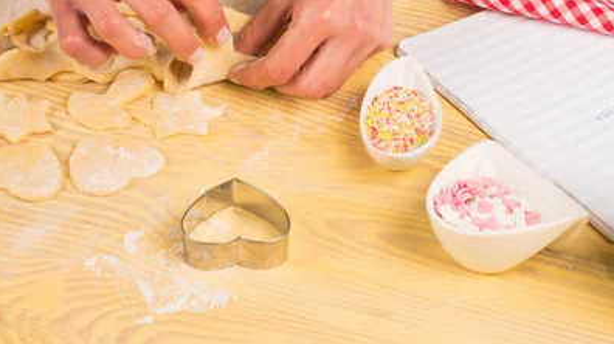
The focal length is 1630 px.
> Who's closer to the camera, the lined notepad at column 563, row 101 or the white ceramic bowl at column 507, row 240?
the white ceramic bowl
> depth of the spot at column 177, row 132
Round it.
about 112 cm
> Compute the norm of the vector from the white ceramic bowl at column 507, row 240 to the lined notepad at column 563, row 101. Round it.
about 19 cm
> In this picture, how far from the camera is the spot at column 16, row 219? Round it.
about 105 cm
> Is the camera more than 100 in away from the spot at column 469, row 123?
no
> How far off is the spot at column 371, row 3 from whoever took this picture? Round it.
about 116 cm
